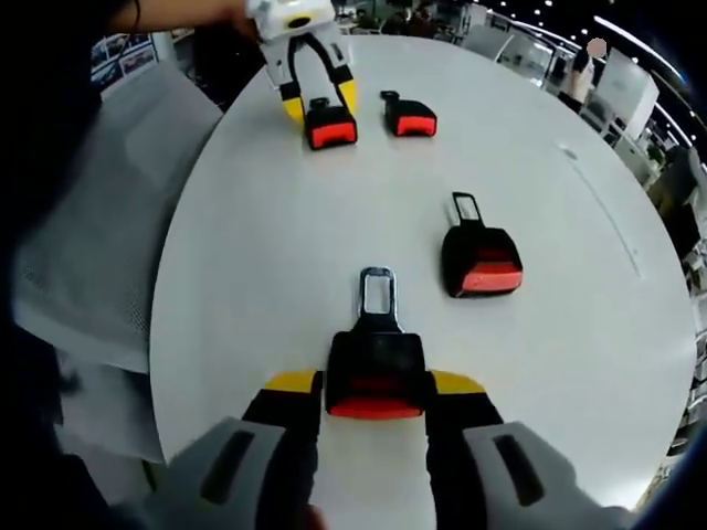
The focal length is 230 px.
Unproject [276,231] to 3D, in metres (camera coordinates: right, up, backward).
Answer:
(-0.067, 0.031, -0.176)

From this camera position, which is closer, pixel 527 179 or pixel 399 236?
pixel 399 236

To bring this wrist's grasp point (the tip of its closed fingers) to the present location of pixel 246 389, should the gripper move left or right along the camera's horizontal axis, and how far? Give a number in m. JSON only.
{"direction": "left", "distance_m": 0.077}

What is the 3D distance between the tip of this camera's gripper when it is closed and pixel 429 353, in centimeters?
4.1

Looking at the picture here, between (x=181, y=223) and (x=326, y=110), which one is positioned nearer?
(x=181, y=223)

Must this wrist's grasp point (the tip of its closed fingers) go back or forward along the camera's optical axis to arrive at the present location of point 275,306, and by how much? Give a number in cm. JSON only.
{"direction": "forward", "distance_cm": 2.4}

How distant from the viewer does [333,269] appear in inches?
6.34

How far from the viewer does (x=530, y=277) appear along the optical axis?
6.23 inches

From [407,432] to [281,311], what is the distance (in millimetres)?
111

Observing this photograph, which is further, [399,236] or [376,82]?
[376,82]

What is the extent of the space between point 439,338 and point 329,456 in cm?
10.2

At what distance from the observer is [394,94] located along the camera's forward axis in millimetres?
290

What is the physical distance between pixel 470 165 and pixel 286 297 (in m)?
0.224

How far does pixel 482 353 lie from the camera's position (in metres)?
0.134

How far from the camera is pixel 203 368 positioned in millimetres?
128

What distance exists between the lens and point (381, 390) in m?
0.104

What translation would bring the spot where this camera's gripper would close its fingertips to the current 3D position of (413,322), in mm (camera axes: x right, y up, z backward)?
(30, 28, -19)

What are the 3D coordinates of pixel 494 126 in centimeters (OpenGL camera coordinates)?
(20.8, 22.5, -27.0)

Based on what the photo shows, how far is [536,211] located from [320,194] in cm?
22.0

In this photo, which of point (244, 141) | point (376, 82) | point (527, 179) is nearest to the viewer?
point (527, 179)

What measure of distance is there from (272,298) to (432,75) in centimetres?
57.6

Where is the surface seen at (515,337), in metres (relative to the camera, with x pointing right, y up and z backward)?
(0.112, -0.048, -0.138)

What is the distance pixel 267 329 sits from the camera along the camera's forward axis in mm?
142

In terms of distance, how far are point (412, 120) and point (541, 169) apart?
19.5cm

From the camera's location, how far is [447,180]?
20.3 centimetres

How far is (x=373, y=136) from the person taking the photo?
0.774 feet

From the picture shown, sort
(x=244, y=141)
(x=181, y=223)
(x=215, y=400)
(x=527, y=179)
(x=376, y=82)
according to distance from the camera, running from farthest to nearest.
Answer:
(x=376, y=82), (x=244, y=141), (x=527, y=179), (x=181, y=223), (x=215, y=400)
